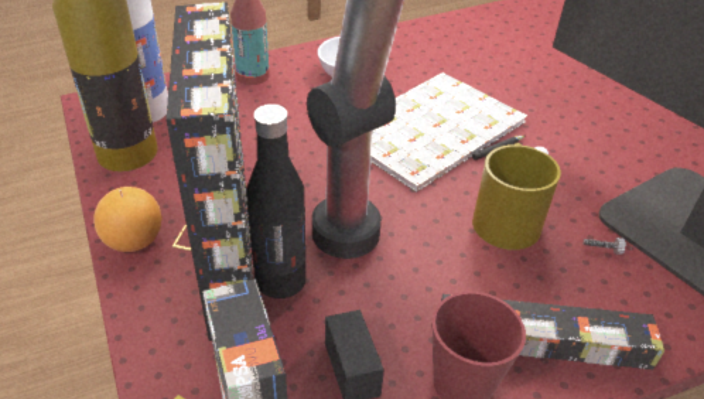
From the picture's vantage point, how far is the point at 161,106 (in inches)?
38.13

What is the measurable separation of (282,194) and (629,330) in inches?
14.54

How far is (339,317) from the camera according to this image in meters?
0.654

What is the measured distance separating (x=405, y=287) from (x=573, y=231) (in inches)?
9.07

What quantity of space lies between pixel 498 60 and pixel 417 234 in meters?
0.445

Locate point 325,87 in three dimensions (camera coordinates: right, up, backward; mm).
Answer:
(-27, 112, -648)

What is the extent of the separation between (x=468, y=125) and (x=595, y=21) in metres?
0.214

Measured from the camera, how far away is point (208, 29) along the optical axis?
592 mm

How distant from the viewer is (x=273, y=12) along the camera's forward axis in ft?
9.055

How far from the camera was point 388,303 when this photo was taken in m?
0.732

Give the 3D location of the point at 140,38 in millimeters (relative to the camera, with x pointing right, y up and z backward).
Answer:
(-294, 223, -879)

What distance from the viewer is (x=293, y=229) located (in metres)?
0.665

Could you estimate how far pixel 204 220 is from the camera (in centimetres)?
56.3

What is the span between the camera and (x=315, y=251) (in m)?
0.785
